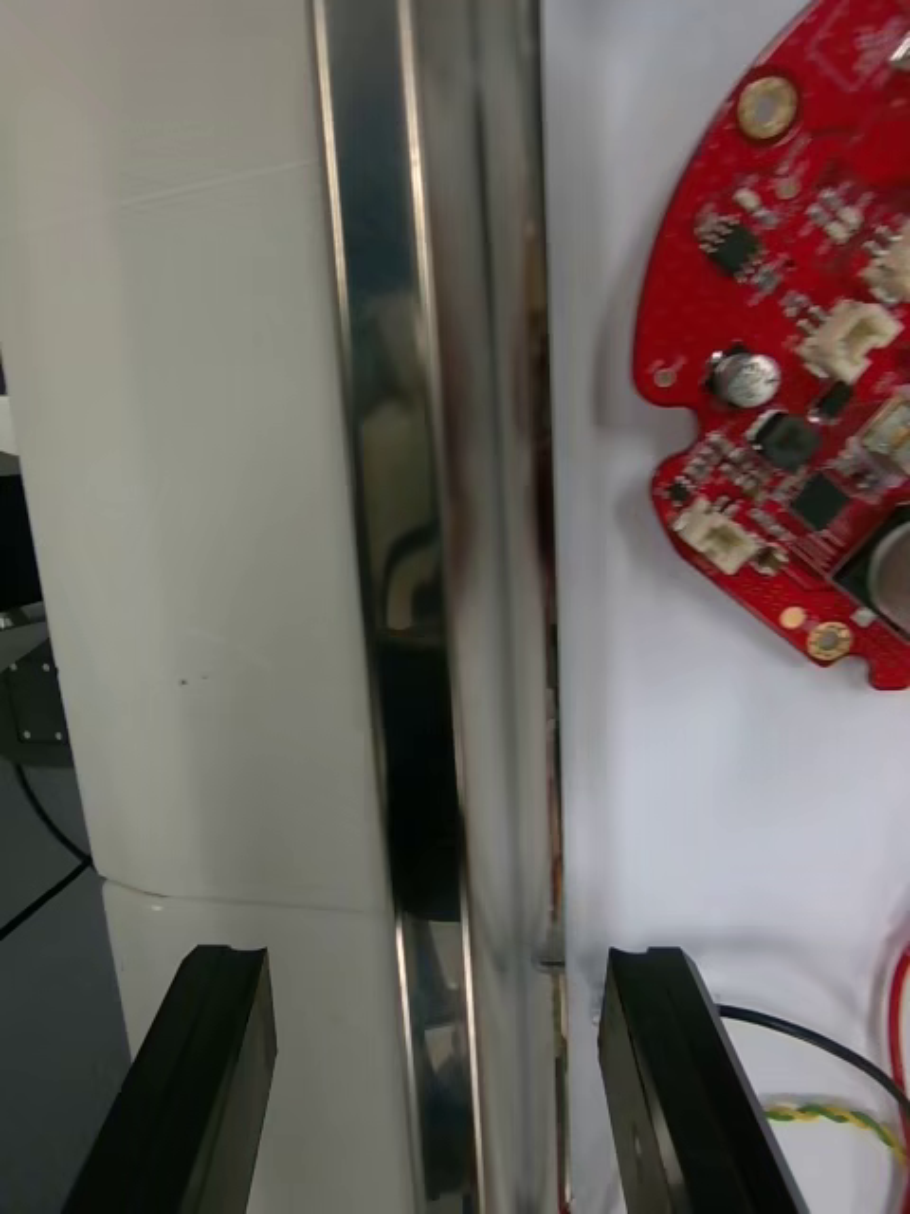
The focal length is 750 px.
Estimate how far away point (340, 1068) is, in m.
0.16
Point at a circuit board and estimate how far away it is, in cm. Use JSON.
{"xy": [778, 285], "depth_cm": 9.0}
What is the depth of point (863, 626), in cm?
10.6
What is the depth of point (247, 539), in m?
0.13
